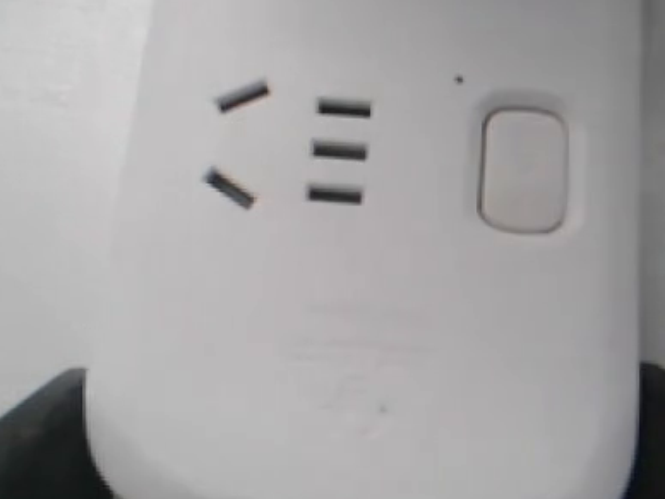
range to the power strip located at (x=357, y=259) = 0.110 m.
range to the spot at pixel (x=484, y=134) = 0.117 m.
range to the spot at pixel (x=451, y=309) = 0.108 m.
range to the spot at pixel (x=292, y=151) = 0.116 m.
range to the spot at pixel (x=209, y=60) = 0.122 m.
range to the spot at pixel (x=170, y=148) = 0.118 m.
